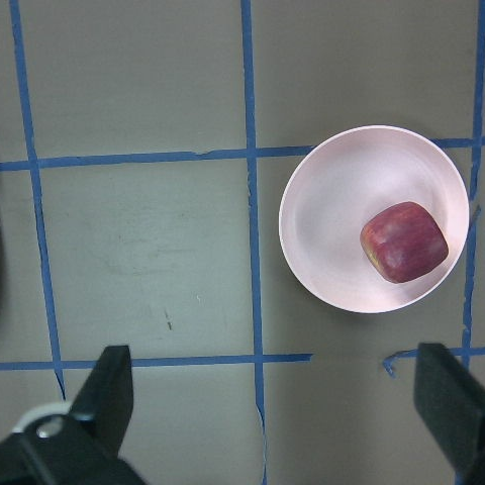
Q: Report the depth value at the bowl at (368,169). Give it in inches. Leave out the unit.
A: 19.4
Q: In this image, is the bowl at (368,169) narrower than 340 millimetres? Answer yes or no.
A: Yes
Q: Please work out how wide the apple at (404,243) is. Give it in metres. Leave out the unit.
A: 0.069
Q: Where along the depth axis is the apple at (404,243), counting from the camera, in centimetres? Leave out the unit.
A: 43.6
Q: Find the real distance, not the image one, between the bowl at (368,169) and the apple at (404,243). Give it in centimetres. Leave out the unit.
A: 9.7
